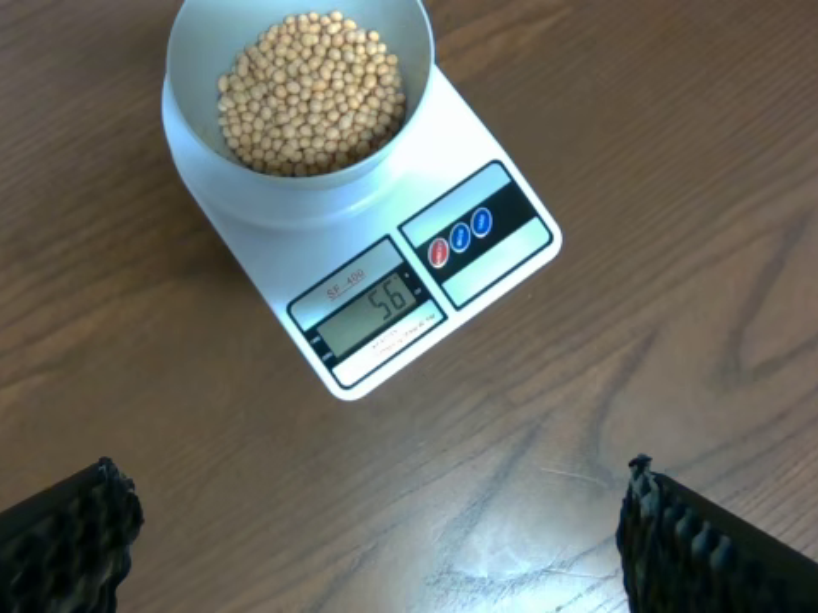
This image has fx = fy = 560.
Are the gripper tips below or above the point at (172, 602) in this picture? above
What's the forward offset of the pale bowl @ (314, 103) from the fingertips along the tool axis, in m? 0.223 metres
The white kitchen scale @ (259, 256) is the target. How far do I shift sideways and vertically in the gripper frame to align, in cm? left 6.4 centimetres; down 3.2 centimetres
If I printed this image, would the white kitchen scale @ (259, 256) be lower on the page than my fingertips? no
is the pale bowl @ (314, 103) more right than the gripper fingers no
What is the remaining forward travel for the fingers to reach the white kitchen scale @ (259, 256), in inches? 8.0 inches
